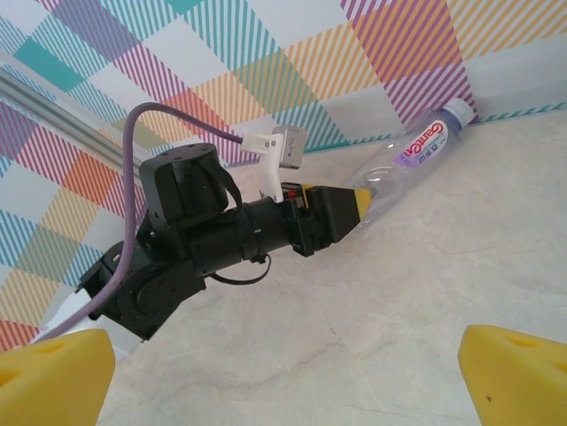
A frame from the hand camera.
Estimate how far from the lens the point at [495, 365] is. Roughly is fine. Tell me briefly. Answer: Estimated at 0.08 meters.
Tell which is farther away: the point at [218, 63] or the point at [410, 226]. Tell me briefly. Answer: It's the point at [218, 63].
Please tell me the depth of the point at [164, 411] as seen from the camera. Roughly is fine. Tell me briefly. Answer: The depth is 0.47 meters.
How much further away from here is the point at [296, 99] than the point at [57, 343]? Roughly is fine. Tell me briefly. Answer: 0.39 meters farther.
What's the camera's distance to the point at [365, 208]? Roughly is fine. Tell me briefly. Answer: That's 0.37 meters.
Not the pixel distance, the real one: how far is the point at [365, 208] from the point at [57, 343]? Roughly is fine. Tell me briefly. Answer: approx 0.33 meters
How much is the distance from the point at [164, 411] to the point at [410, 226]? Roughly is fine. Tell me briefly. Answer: That's roughly 0.40 meters.
